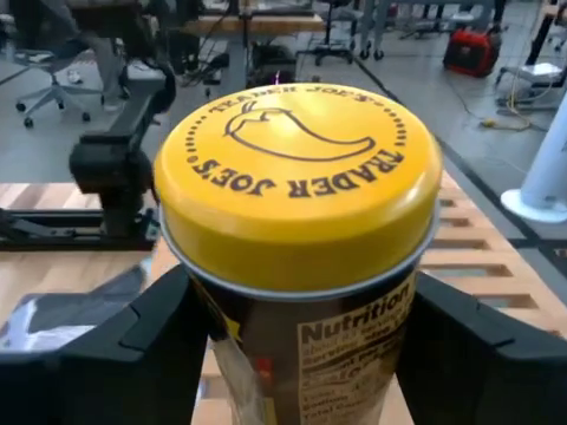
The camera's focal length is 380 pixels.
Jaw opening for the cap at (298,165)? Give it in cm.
The width of the cap at (298,165) is 4.2 centimetres.
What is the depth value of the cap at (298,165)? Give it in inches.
In camera coordinates, the cap at (298,165) has a depth of 2.2 inches.
